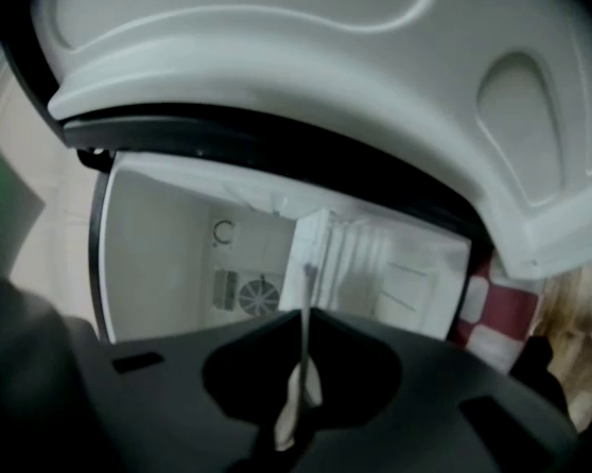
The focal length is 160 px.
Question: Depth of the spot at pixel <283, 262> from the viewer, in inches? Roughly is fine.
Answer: 12 in.

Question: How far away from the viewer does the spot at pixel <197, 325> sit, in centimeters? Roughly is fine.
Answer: 29 cm.

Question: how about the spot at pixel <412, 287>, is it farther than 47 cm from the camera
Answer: No.

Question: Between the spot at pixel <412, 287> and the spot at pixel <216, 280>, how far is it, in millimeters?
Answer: 365 mm.

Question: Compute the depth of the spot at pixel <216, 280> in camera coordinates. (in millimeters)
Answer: 303 mm.

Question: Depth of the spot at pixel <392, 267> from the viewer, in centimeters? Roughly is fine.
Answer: 29 cm.

